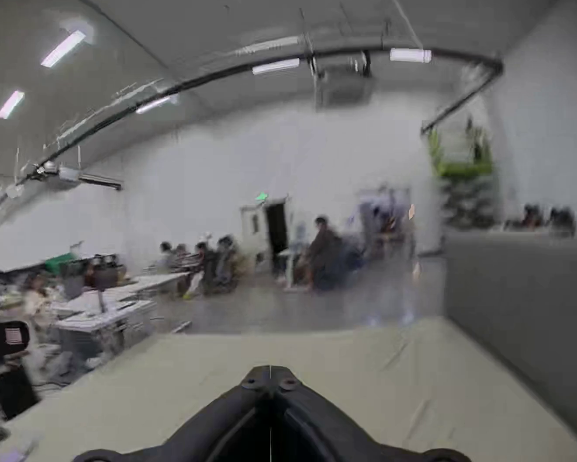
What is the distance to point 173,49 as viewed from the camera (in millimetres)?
3797

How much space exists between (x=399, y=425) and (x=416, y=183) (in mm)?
7507

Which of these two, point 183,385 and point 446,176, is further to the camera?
point 446,176

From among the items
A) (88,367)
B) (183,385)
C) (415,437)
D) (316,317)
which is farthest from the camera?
(316,317)

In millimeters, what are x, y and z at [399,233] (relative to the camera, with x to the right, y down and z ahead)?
(3299, 18, 6926)

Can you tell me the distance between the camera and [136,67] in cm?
392.3

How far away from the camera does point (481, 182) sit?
17.948ft

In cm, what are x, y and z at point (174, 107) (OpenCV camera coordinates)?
(-315.3, -363.3, 613.4)

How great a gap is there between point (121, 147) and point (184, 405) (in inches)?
380.56

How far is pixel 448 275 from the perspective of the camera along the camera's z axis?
122.7 cm

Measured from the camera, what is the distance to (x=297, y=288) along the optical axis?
468.7 centimetres

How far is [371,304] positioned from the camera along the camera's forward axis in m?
3.58

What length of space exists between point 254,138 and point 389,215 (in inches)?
184.35

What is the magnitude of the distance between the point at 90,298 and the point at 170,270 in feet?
9.78

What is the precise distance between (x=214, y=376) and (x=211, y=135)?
25.148 ft

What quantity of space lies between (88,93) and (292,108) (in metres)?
5.78

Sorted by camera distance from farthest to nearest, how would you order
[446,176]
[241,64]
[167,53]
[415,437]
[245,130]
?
1. [245,130]
2. [446,176]
3. [241,64]
4. [167,53]
5. [415,437]

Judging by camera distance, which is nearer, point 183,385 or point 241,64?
point 183,385

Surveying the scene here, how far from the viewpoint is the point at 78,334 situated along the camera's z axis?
5.742 ft

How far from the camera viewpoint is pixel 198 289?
4841mm

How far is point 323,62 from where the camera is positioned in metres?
5.00

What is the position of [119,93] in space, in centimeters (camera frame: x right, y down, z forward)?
(-391.2, -346.5, 449.2)

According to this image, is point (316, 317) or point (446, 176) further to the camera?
point (446, 176)
